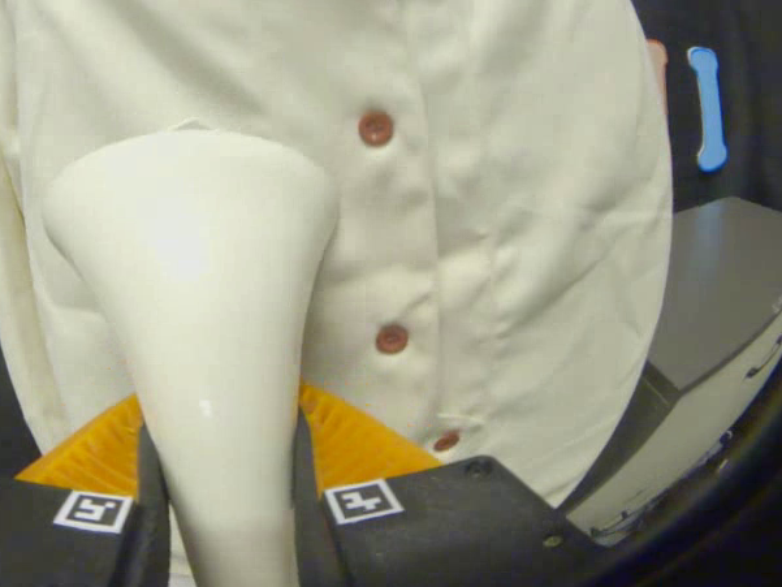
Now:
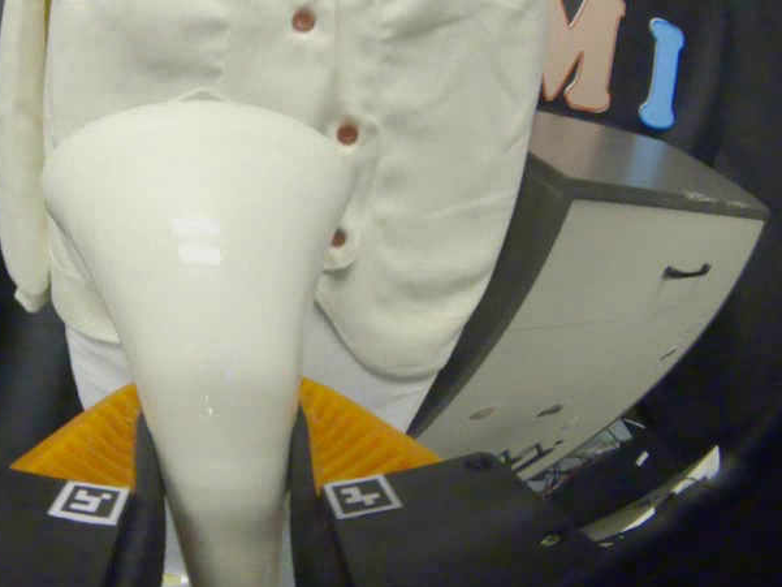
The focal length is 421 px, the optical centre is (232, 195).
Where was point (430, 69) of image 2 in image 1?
[523, 371]
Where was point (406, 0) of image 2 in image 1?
[507, 309]
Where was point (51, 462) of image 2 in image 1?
on the gripper
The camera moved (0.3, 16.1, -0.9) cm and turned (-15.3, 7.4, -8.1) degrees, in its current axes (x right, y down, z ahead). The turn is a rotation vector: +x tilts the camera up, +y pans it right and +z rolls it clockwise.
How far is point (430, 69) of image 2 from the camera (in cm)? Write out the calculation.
Same point in image 1: (523, 371)
Lens distortion: too large to triangulate
Depth ≈ 21.4 cm
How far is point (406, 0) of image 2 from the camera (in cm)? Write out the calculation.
Same point in image 1: (507, 309)
Lens distortion: too large to triangulate
Depth ≈ 20.2 cm
